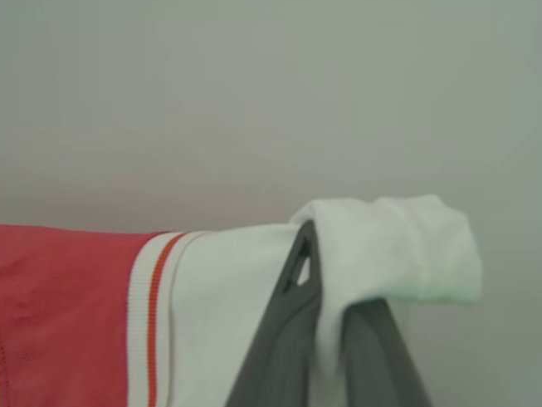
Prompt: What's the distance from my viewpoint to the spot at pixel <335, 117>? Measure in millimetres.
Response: 262

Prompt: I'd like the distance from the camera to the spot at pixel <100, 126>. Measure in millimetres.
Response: 312

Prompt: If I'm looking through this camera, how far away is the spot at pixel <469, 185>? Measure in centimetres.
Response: 26

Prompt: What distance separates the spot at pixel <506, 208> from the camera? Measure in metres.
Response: 0.26

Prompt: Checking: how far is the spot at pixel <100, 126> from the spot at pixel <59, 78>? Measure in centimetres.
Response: 4

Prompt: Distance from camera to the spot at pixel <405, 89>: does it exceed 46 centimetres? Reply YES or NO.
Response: NO.

